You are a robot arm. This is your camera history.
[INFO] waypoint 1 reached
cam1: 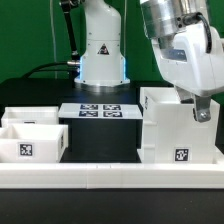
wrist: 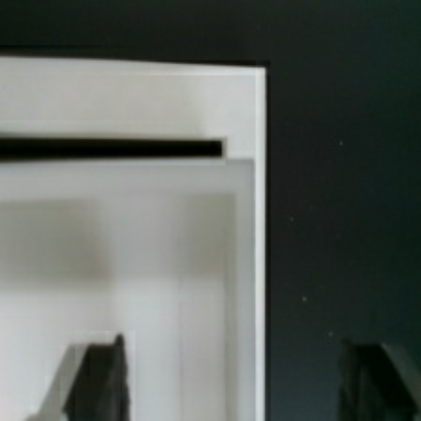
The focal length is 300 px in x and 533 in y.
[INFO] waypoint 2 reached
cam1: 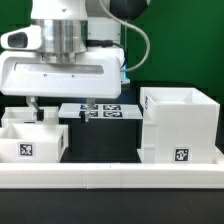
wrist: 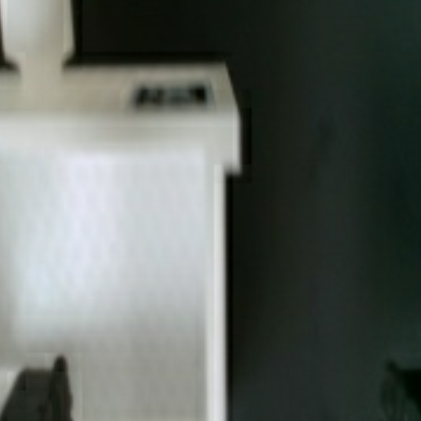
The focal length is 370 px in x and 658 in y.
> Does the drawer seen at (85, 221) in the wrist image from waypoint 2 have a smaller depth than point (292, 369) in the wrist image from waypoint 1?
yep
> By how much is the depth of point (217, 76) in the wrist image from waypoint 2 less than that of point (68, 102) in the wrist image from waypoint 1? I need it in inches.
1.1
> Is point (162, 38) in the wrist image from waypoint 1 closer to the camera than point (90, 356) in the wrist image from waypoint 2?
nope
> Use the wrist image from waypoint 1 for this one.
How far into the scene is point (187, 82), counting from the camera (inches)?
6.0
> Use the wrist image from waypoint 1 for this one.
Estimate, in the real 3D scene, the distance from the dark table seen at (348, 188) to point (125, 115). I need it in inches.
5.5
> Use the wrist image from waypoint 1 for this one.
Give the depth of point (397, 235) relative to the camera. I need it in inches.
7.7
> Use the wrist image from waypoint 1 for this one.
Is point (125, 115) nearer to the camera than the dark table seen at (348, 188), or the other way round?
point (125, 115)
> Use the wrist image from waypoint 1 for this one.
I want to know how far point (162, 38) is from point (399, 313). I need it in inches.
7.2
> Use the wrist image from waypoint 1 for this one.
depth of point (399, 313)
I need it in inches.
7.8
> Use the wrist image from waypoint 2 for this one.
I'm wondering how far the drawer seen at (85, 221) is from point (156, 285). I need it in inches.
1.2
